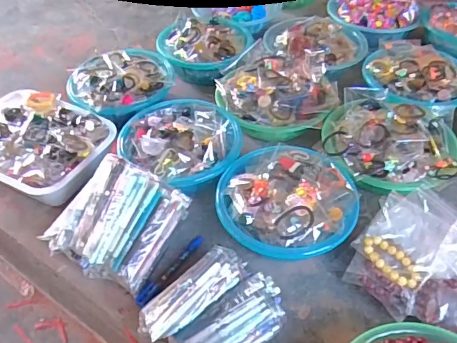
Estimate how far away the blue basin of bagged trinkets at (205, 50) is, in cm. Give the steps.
Edge pixels: (234, 21), (180, 78)
Physical size ≈ 18.7 cm
Size in the image = √((234 − 180)² + (78 − 21)²) = 79 px
Focal length ≈ 460 px
Distance from the camera = focal length × physical size / size in the image = 460 × 18.7 / 79 = 108.9 cm
